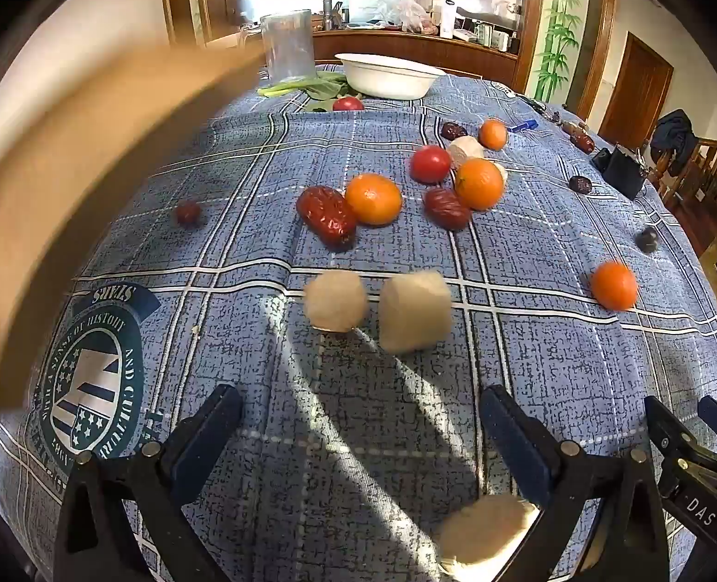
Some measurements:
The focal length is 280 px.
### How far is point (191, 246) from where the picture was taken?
about 162 millimeters

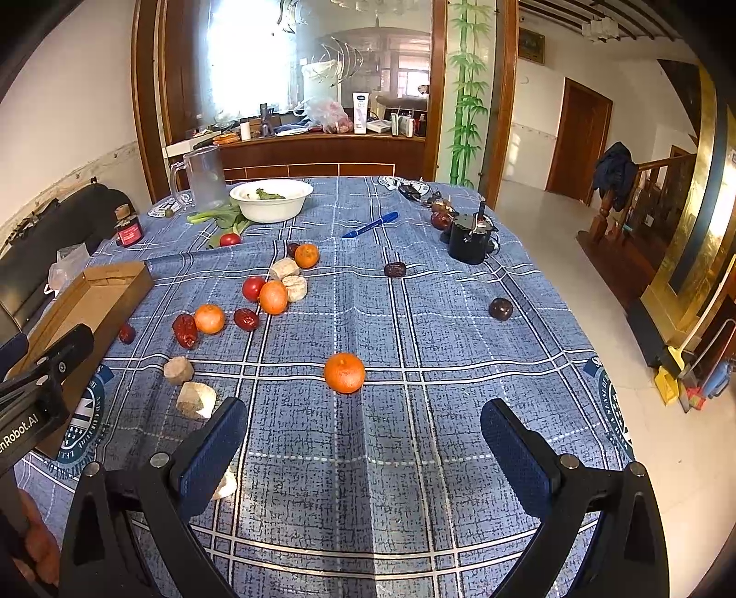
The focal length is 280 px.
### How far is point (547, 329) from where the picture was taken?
about 263 millimeters

